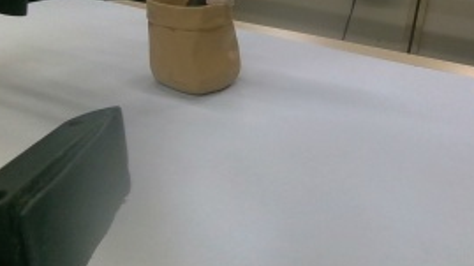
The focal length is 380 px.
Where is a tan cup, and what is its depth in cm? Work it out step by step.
Pixel: (196, 60)
Endpoints: (151, 45), (237, 39)
Size in pixels = √((237 - 151)² + (45 - 39)²) = 86 px
Actual size ≈ 7.6 cm
Depth = focal length · actual size / size in pixels = 380 · 7.6 / 86 = 33.6 cm
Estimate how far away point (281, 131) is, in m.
0.292
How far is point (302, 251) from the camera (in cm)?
19.0
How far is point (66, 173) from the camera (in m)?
0.064
